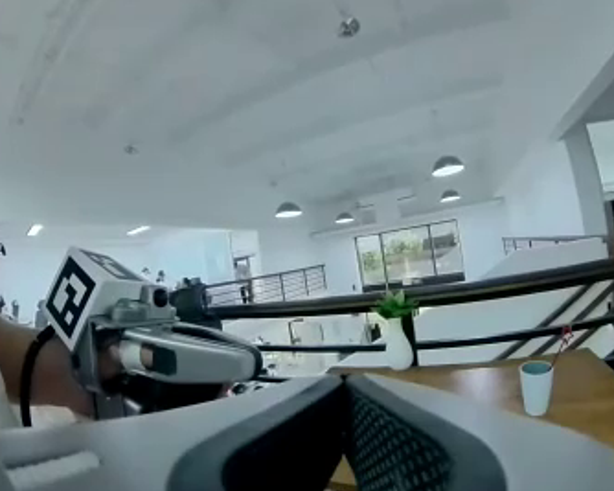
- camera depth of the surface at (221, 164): 242 inches
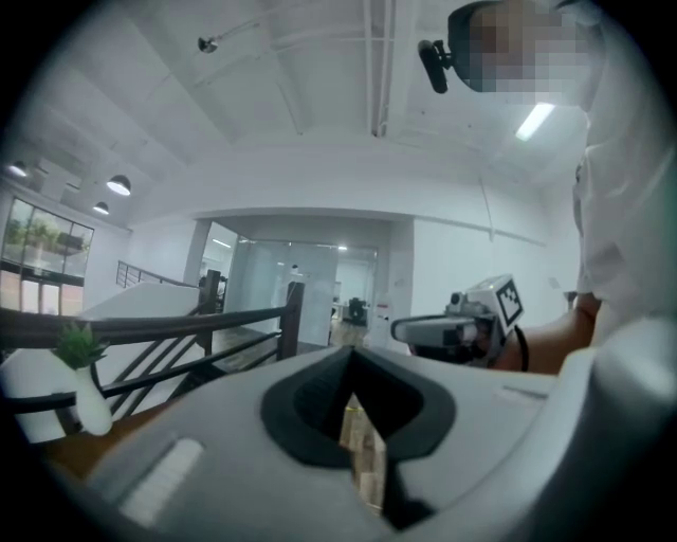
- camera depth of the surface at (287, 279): 160 inches
